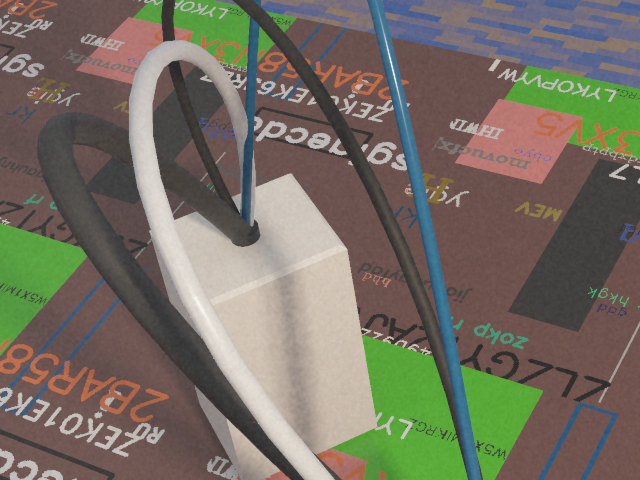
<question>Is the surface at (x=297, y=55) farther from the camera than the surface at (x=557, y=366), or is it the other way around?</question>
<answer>the surface at (x=557, y=366)</answer>
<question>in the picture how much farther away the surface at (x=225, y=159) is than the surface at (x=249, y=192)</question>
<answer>approx. 0.248 metres</answer>
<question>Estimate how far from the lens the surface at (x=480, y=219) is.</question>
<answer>approx. 0.786 metres</answer>
